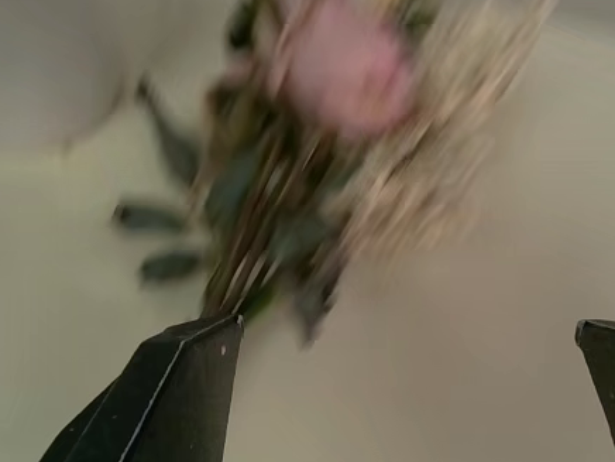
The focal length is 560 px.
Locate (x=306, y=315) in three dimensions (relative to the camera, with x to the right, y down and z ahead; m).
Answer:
(0.000, 0.032, 0.208)

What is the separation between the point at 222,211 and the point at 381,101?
0.068 m

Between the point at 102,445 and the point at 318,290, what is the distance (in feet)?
0.480

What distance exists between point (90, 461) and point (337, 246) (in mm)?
148

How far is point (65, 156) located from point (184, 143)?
0.164ft

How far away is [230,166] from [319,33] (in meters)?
0.057

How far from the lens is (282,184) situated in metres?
0.198

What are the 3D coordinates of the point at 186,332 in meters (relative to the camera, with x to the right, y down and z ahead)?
(-0.018, 0.015, 0.084)

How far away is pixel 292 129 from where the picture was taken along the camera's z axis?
193 mm

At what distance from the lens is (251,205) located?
20.1cm

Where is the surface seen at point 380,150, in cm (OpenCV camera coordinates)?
(2.7, -2.9, 20.4)

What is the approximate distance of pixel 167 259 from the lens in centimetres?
22.5

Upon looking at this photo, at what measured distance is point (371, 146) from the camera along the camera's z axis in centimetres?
19.5

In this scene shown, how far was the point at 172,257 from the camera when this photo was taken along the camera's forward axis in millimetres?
226

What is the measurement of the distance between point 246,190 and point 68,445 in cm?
14.5

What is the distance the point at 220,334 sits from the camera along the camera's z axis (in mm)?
93

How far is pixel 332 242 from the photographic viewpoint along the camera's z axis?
0.200 m

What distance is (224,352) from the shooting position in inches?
3.70
